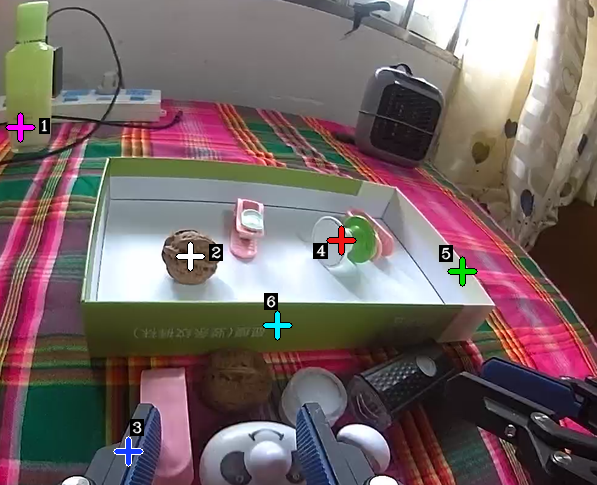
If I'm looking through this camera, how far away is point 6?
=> Approximately 16.7 cm.
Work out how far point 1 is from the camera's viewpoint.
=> Approximately 27.7 cm.
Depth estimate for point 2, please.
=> Approximately 19.0 cm.
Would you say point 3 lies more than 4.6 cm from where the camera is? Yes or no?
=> Yes.
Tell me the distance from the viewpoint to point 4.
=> Approximately 24.1 cm.
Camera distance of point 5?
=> Approximately 25.7 cm.
